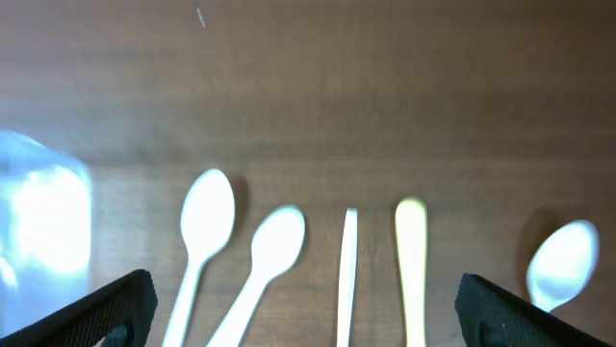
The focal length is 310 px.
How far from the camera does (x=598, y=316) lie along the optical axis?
0.228 metres

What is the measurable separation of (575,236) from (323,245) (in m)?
0.181

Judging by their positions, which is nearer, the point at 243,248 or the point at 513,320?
the point at 513,320

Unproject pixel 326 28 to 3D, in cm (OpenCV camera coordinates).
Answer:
(1.9, -12.5, 27.0)

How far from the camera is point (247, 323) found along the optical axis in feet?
0.749

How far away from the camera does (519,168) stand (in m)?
0.248

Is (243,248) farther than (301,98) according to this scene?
No

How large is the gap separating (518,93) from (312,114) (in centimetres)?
17.3

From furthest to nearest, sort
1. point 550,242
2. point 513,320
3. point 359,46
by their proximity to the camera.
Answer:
point 359,46, point 550,242, point 513,320

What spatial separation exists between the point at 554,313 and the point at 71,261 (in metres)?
0.366

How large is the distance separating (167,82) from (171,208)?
0.106 metres

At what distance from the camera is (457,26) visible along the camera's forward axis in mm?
269

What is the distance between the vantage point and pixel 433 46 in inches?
10.48

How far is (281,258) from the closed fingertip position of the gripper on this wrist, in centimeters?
14.2

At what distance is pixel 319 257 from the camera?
237mm

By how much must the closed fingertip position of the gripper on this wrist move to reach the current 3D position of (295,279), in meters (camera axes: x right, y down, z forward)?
(-0.007, 0.045, 0.139)

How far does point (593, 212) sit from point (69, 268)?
40.7 cm

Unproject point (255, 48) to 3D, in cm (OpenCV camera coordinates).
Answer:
(-4.3, -10.6, 26.7)

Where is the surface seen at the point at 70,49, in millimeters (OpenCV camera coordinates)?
(-204, -106, 268)

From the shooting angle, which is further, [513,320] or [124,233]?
[124,233]

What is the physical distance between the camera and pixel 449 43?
0.267m

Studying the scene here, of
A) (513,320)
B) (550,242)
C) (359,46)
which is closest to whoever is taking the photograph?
(513,320)

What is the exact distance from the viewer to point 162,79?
0.263 metres

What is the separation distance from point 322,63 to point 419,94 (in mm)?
85

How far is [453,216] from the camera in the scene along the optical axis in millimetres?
242

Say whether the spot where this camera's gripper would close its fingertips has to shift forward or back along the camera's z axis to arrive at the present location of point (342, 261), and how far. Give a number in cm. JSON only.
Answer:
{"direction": "forward", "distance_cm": 14.1}

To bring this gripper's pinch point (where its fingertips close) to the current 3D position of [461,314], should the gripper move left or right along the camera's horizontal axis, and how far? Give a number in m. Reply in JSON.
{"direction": "right", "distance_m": 0.047}
